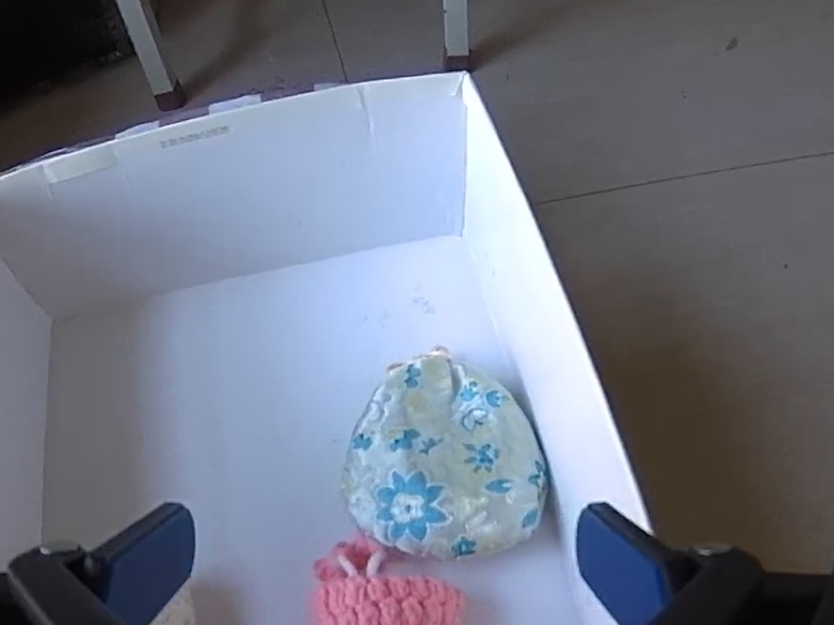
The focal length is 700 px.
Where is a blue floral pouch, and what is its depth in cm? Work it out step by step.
Location: (447, 475)
Endpoints: (362, 416), (538, 521)
Span in the image = sqrt((538 - 362)**2 + (521 - 416)**2) = 205 px
Real span ~ 9.0 cm
Distance = focal length * real span / span in the image = 700 * 9.0 / 205 = 30.7 cm
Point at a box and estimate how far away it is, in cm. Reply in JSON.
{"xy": [180, 313], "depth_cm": 38.5}
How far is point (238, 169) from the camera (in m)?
0.330
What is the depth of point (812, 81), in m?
0.703
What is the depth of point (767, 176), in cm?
62.6
